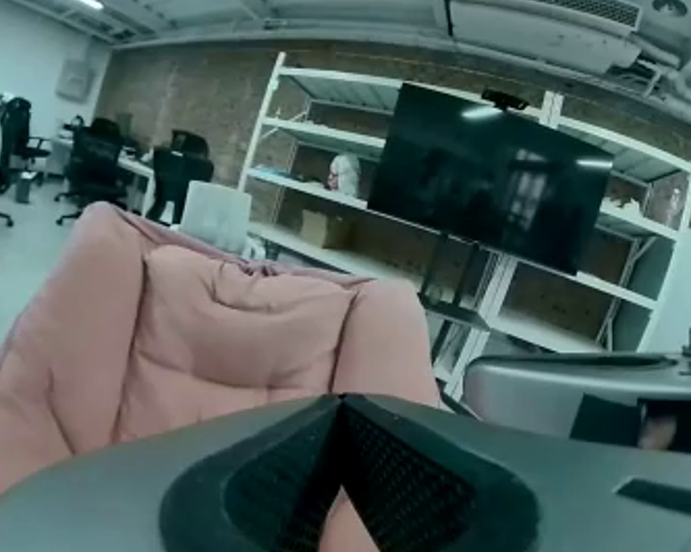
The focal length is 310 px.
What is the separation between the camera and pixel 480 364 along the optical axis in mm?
131

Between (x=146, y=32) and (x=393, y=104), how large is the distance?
431.3 cm

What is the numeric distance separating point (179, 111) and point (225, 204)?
248.2 cm

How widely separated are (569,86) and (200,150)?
2.867 m

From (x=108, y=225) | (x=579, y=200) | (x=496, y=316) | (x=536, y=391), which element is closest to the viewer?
(x=536, y=391)

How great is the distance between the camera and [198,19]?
3.093 meters

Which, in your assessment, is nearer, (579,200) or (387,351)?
(387,351)

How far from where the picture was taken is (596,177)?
133.9cm

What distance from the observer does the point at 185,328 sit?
0.459m

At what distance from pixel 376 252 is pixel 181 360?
216.9cm

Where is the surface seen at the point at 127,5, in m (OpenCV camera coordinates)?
(-2.934, -3.551, 2.725)

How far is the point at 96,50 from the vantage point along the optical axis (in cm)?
357.9

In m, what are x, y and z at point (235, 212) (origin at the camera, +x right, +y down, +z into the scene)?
(-0.755, -0.427, 2.039)

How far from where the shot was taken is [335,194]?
6.727 ft

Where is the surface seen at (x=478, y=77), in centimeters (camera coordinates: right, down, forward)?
(110.9, -160.3, 215.7)

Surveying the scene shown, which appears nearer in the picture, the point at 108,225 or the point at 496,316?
the point at 108,225

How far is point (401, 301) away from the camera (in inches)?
23.49

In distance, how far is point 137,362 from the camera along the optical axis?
1.428 ft

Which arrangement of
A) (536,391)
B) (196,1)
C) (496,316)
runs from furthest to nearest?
1. (196,1)
2. (496,316)
3. (536,391)

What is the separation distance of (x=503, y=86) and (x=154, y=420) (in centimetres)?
288.0

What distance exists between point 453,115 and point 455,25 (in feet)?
3.903

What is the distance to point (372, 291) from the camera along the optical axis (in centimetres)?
60.9

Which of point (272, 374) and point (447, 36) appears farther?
point (447, 36)
